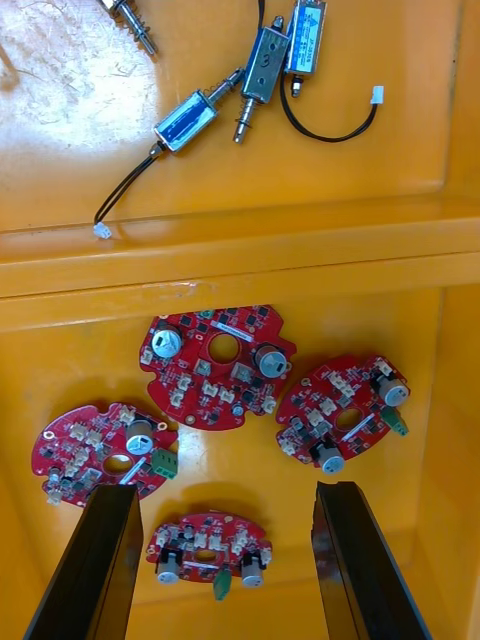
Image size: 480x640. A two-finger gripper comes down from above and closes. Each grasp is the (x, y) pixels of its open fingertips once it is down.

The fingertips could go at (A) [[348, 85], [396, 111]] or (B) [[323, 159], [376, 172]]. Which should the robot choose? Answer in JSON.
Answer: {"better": "A", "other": "misses"}

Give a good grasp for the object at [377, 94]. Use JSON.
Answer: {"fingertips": [[323, 89], [411, 125]]}

